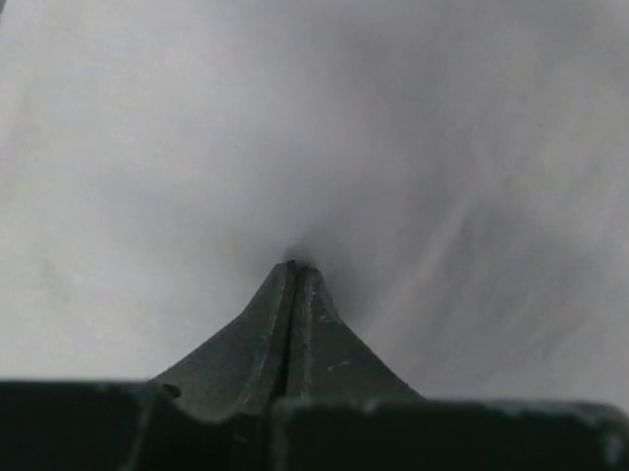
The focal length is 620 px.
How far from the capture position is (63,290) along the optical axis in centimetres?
15.7

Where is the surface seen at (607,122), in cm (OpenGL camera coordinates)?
(6.6, 2.6, -13.7)

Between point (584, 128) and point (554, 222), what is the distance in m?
0.024

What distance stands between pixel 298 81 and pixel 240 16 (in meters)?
0.018

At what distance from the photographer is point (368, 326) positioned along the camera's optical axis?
16.1 centimetres

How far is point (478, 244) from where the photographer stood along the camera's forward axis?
0.494 ft

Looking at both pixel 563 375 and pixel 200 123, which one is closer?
pixel 200 123

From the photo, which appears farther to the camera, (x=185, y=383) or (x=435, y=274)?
(x=435, y=274)

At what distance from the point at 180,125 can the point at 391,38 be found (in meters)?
0.050

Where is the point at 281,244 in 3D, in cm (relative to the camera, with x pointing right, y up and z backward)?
(-0.8, -0.2, -15.1)

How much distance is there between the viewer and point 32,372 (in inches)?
6.64

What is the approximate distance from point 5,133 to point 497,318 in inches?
5.01

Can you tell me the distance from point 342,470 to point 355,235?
0.119m

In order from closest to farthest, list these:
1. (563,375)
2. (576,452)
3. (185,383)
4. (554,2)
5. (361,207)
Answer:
1. (576,452)
2. (185,383)
3. (554,2)
4. (361,207)
5. (563,375)

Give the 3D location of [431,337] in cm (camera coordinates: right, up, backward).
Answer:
(3.1, -2.7, -16.3)

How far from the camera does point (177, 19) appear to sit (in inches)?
5.04

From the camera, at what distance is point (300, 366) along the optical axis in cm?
8.8

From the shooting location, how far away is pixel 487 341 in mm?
163

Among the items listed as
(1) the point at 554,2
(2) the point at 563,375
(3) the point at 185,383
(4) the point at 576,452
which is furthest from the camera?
(2) the point at 563,375

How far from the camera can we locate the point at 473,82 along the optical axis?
0.438ft

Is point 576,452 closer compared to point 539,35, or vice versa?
point 576,452

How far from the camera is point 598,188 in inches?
5.66
